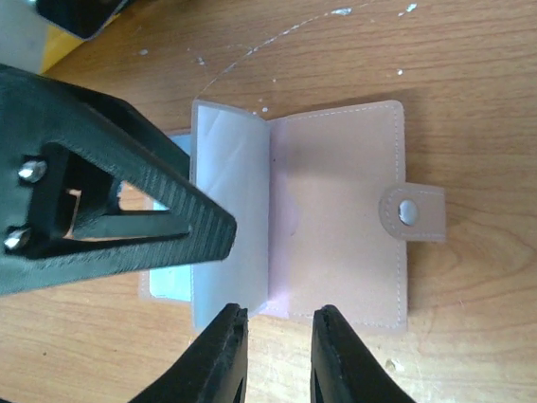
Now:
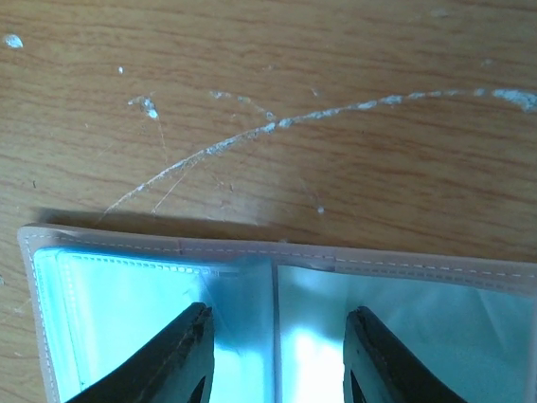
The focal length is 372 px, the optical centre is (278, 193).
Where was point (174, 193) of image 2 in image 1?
[211, 94]
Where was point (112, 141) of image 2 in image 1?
[183, 80]
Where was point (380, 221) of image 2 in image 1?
[299, 76]
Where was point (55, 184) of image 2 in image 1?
[155, 109]
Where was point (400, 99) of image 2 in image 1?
[298, 25]
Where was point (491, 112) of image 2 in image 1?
[332, 19]
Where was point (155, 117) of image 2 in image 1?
[203, 63]
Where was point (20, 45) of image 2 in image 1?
[146, 52]
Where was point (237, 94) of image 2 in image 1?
[236, 43]
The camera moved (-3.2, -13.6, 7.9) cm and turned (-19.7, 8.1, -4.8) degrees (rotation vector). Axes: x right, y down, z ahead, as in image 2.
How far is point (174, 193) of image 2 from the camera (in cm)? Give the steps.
Same point in image 1: (211, 94)
Lens distortion: small
Without the rotation = (211, 94) rotated by (19.7, -8.1, 4.8) degrees = (153, -81)
Shift in y = -81 − 193 = -274 px
Pixels from centre = -81 − 193 = -274 px
Depth = (focal length × move down − pixels from centre × move ahead) ÷ shift = (372 × (-13.6) − (-274) × 7.9) ÷ (-274) = (-5059.2 − (-2164.6)) ÷ (-274) = -2894.6 ÷ (-274) = 10.6 cm
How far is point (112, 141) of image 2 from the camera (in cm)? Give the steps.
Same point in image 1: (183, 80)
Lens distortion: small
Without the rotation = (183, 80) rotated by (19.7, -8.1, 4.8) degrees = (117, -108)
Shift in y = -108 − 141 = -249 px
Pixels from centre = -108 − 193 = -301 px
Depth = (focal length × move down − pixels from centre × move ahead) ÷ shift = (372 × (-13.6) − (-301) × 7.9) ÷ (-249) = (-5059.2 − (-2377.9)) ÷ (-249) = -2681.3 ÷ (-249) = 10.8 cm
